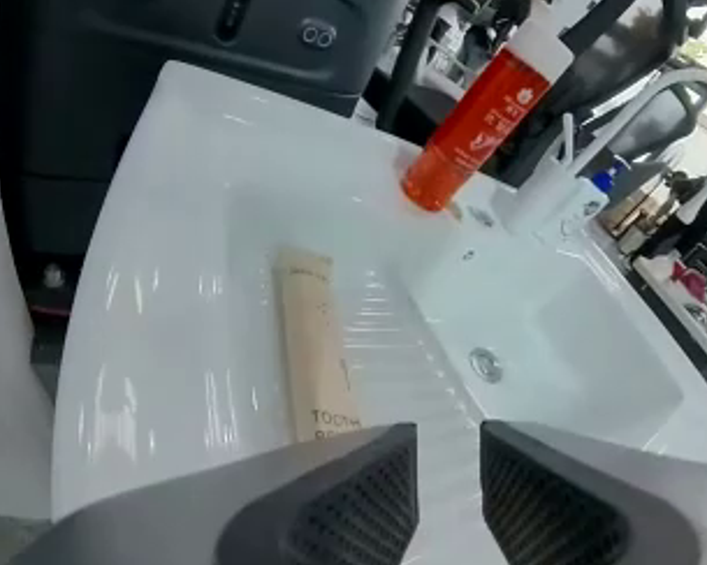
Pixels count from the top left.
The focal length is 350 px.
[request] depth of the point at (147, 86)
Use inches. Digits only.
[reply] 14.8
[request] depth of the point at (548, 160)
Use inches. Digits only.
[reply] 15.4
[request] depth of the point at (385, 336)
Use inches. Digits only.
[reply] 11.6
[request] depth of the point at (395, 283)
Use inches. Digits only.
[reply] 13.1
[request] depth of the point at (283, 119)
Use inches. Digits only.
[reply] 12.2
